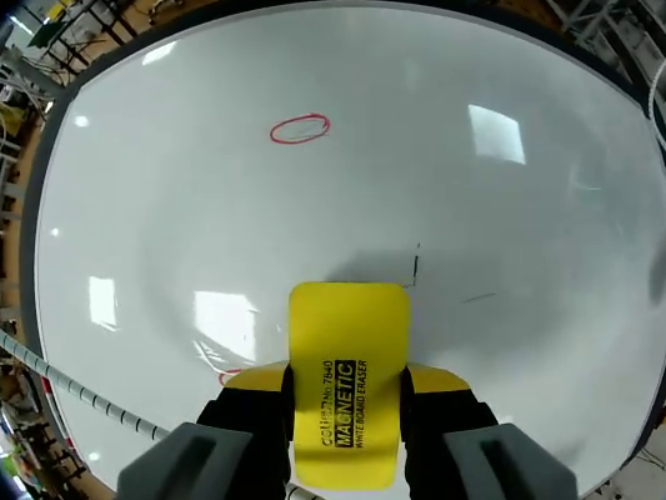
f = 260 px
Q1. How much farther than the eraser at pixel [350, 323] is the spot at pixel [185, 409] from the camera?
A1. Something like 51 mm.

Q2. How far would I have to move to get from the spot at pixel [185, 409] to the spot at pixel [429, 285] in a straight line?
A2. That's roughly 191 mm.

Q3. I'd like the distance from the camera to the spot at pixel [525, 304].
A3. It's about 134 mm away.

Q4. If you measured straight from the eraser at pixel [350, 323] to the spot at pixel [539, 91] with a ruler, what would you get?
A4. Around 241 mm.

